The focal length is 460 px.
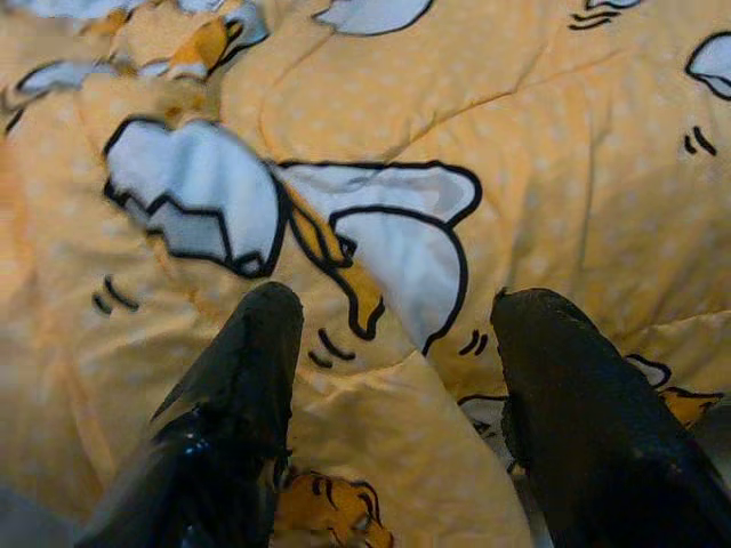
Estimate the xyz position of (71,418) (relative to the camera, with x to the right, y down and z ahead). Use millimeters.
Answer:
(-181, 93, 280)

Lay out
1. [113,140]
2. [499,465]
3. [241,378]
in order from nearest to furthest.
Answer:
[241,378], [113,140], [499,465]

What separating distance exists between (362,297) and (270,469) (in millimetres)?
209

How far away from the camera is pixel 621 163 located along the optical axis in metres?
0.31

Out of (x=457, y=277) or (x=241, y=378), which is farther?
(x=457, y=277)

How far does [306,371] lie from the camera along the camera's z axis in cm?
28.8

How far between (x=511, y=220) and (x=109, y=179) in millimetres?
249

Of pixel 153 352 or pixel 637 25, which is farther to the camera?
pixel 637 25

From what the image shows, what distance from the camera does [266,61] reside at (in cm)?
37.6

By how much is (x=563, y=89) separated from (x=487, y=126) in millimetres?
67

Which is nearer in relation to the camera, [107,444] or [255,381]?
[255,381]

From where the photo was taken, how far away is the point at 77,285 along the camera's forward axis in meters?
0.26

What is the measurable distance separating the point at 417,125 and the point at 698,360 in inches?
12.05

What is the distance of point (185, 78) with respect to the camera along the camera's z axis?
0.34 metres

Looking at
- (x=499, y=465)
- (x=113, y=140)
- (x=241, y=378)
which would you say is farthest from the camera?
(x=499, y=465)

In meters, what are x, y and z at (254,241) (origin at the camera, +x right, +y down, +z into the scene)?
(-0.063, -0.016, 0.263)

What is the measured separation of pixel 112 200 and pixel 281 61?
192 mm

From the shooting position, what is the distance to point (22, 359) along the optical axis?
27.5 centimetres

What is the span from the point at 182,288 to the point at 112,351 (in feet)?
0.17

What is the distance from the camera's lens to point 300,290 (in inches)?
10.67

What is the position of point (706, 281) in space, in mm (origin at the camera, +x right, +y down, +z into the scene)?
(258, 9, 339)

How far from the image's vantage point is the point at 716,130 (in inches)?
12.49

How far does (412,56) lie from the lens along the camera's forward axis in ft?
1.23
